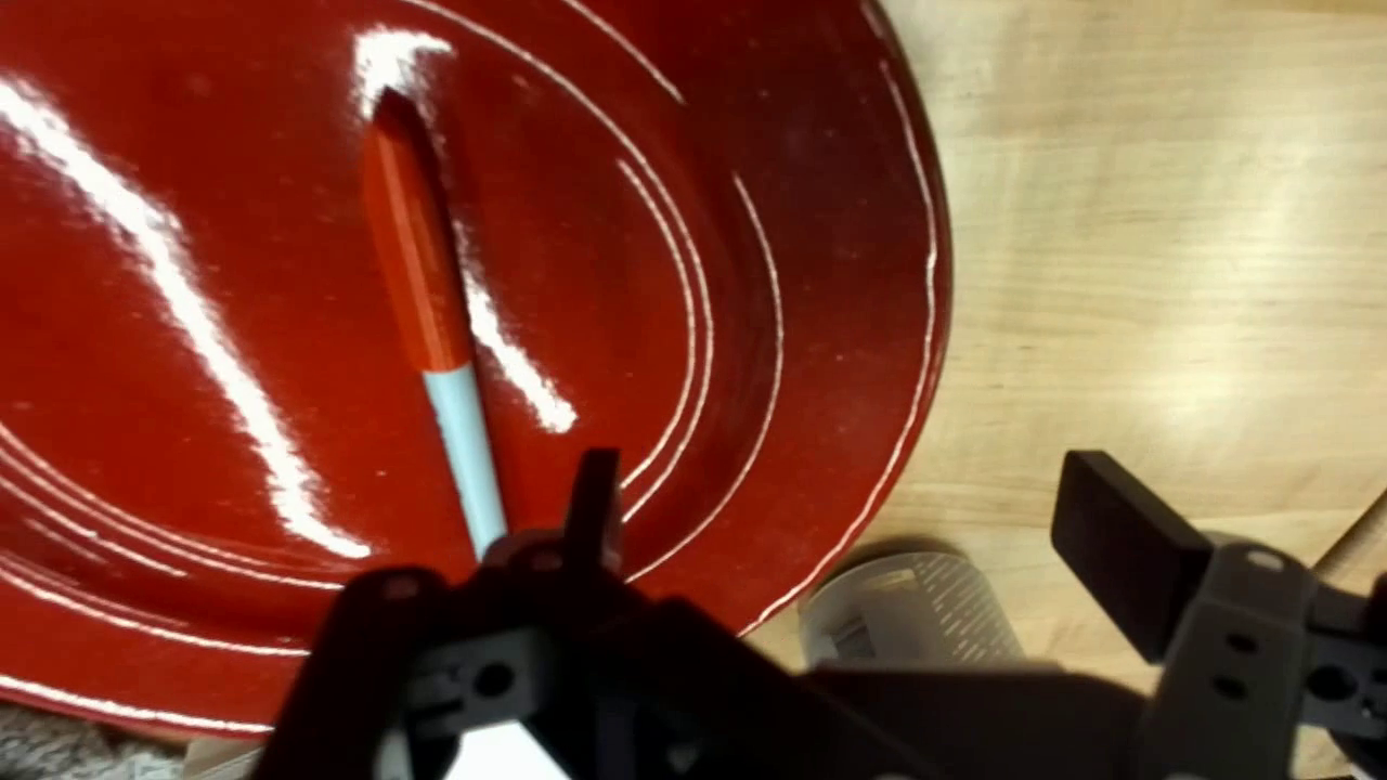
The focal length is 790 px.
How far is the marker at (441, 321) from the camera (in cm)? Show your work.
True span: about 1.4 cm
Endpoints: (399, 332), (469, 314)
Apparent span = sqrt((469 - 399)^2 + (332 - 314)^2) = 72 px
Depth = focal length * true span / apparent span = 790 * 1.4 / 72 = 15.4 cm
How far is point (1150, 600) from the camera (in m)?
0.129
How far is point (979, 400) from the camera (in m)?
0.214
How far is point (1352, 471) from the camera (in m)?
0.254
